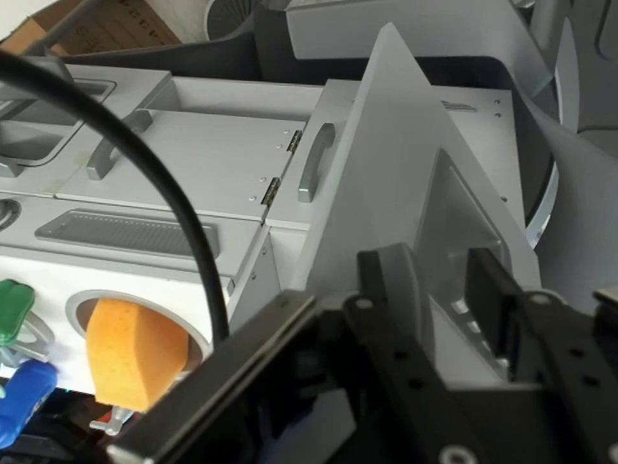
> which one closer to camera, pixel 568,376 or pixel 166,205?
Pixel 568,376
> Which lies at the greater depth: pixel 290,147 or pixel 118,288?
Pixel 290,147
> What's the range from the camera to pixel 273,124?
0.611 meters
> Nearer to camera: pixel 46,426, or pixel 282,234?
Pixel 282,234
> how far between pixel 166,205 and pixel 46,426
1.740 meters
